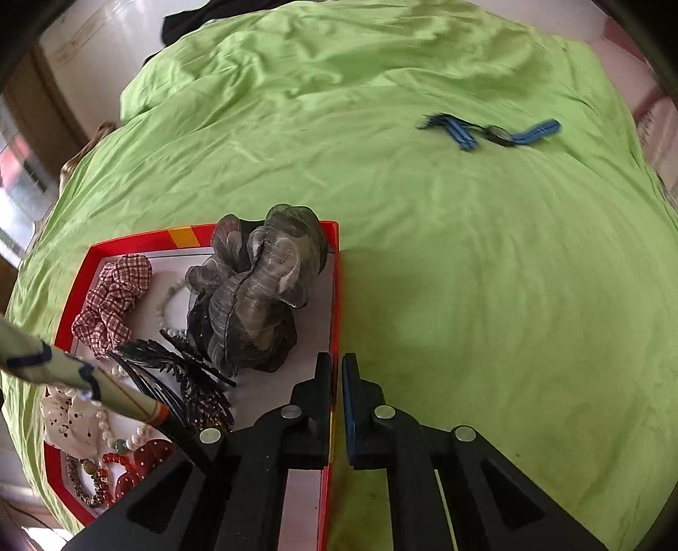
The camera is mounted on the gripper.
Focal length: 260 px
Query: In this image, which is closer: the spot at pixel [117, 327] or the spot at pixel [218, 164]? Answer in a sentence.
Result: That would be the spot at pixel [117, 327].
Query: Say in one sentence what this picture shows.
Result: A black two-fingered gripper reaches over a red-edged box of hair accessories and beaded jewellery on a green sheet, with a watch lying farther back.
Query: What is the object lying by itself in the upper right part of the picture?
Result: It is a watch with a blue strap.
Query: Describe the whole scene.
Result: A wrinkled lime-green sheet covers most of the view, with a red-rimmed box of scrunchies, beads and a dark hair clip on the left and a blue-strapped watch toward the back. Black gripper jaws come in from the bottom, and a patterned stick-like object with a dark end pokes in from the left over the box. Parts of a room are visible around the edges.
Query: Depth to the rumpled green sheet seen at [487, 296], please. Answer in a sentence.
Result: That's 0.153 meters.
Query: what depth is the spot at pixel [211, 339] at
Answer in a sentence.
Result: The depth is 0.118 meters.
